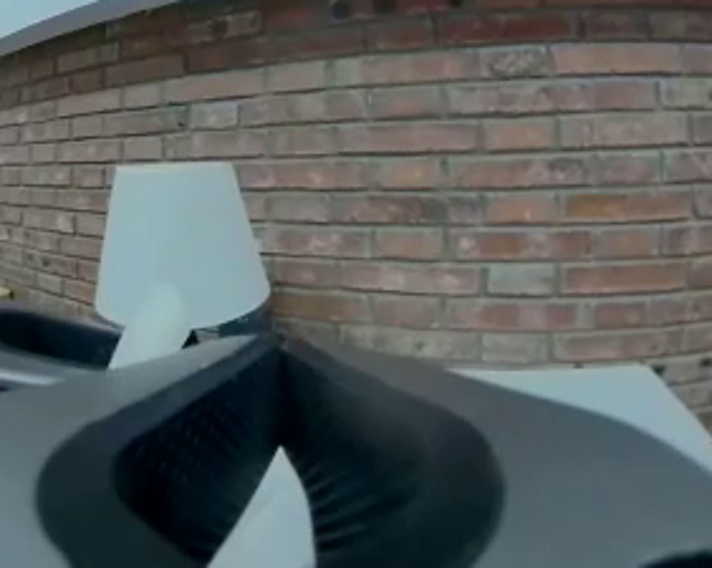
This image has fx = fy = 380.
Q: Is it the spot at pixel 496,352 or the spot at pixel 420,71 that's closer to the camera?
A: spot at pixel 420,71
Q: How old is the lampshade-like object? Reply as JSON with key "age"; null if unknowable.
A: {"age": null}
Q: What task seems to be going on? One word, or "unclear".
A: Unclear
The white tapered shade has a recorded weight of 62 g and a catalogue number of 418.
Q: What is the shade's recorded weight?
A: 62 g
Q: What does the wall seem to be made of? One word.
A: Brick
